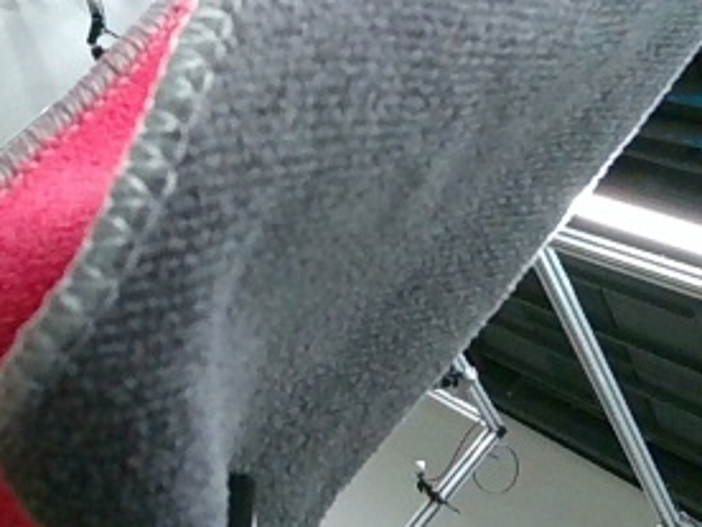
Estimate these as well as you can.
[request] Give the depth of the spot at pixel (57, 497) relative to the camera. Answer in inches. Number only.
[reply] 4.4
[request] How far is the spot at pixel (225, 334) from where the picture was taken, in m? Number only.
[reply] 0.126
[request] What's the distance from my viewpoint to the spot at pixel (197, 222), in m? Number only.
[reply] 0.115
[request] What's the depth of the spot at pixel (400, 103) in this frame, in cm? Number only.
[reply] 13.5
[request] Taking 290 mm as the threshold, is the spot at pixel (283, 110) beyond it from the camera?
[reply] no
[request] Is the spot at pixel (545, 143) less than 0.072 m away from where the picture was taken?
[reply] no
